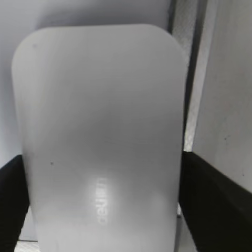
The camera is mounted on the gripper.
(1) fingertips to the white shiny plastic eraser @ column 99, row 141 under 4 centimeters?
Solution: yep
